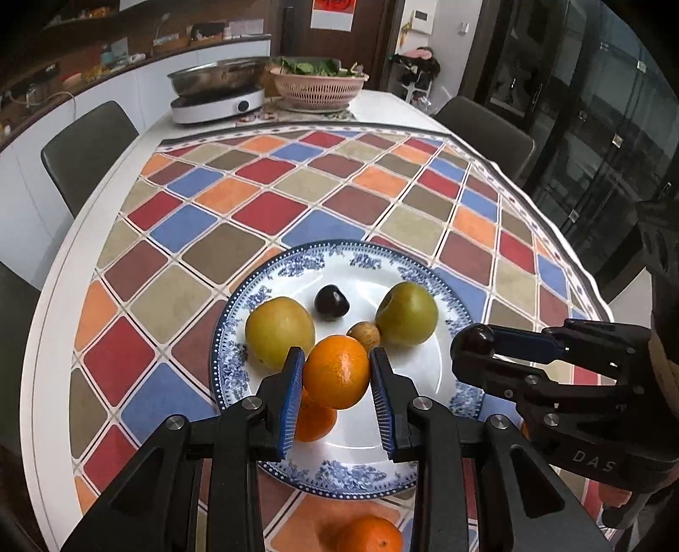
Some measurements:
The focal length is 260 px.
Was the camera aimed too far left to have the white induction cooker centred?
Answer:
no
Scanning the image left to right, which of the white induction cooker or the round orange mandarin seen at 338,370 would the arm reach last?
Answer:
the round orange mandarin
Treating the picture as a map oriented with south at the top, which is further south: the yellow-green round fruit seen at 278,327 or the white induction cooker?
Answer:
the white induction cooker
